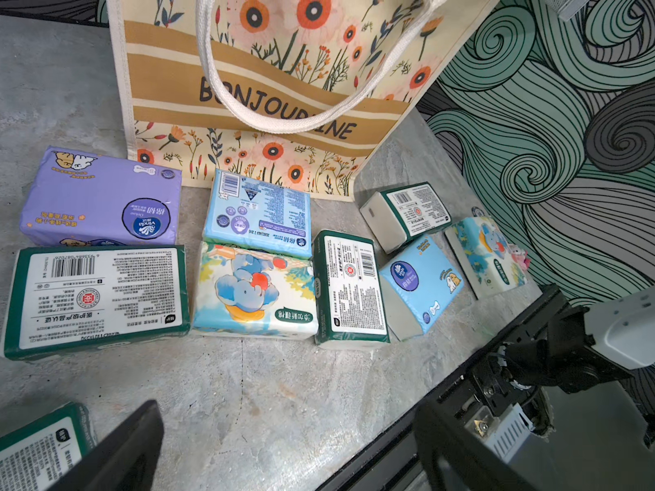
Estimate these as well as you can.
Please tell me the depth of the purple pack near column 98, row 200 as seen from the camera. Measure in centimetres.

28.1 centimetres.

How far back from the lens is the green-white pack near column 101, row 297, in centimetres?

24.7 centimetres.

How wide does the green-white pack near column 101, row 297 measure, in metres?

0.087 metres.

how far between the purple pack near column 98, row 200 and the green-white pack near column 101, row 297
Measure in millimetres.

97 millimetres.

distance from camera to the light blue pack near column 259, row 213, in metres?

0.344 metres.

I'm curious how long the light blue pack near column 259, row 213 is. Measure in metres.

0.130 metres.

